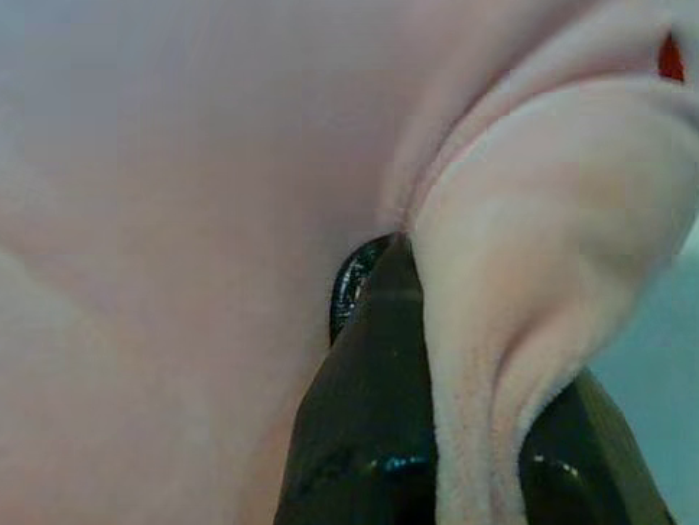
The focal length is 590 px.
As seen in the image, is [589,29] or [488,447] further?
[589,29]

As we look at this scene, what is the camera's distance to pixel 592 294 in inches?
2.61

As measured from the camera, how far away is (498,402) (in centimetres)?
6.0

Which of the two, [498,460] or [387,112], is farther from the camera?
[387,112]

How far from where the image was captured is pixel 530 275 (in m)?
0.065

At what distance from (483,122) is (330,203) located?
29mm

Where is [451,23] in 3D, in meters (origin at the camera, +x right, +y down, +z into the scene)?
(0.017, -0.040, 0.096)

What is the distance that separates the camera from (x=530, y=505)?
0.058 meters

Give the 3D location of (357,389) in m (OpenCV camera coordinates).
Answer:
(0.001, 0.013, 0.063)

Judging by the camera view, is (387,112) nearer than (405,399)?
No

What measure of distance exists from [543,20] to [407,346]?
65 mm

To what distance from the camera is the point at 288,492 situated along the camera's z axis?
0.064 metres

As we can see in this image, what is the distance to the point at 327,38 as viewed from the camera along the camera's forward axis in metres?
0.097

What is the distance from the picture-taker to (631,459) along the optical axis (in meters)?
0.060

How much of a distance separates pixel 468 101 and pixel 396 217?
0.89 inches

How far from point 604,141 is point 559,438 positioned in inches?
1.74

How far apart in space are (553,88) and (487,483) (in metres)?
0.062

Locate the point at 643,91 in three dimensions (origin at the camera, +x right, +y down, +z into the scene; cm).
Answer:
(4.9, -2.8, 9.3)

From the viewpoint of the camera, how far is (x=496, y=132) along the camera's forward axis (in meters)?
0.084

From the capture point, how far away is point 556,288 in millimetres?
65
